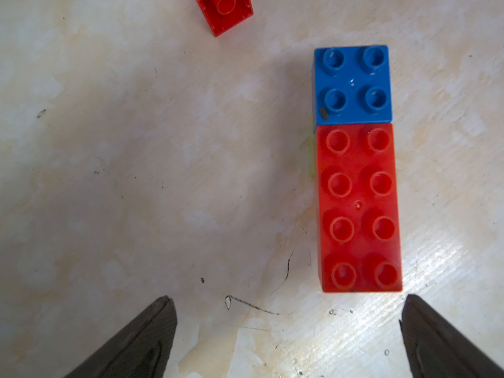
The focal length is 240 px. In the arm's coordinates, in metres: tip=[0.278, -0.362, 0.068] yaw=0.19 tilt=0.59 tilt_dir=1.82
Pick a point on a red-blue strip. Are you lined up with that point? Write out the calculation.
Red-blue strip: pixel (356, 172)
Where the gripper would land: (287, 273)
Offset right in the picture ≈ 0.030 m
Offset up in the picture ≈ 0.052 m
Picture right, in the arm's axes = (cos(yaw), sin(yaw)) = (cos(0.19), sin(0.19)) = (0.982, 0.189)
Picture up, in the arm's axes = (-sin(yaw), cos(yaw)) = (-0.189, 0.982)
Move = offset right * picture right + offset up * picture up = 0.030 * (0.982, 0.189) + 0.052 * (-0.189, 0.982) = (0.020, 0.057) m
Goal = tip + move = (0.278, -0.362) + (0.020, 0.057) = (0.298, -0.305) m
Distance to move = sqrt(0.020^2 + 0.057^2) = 0.060 m
Lined up (within 0.02 m)? 0.060 >= 0.02, so no
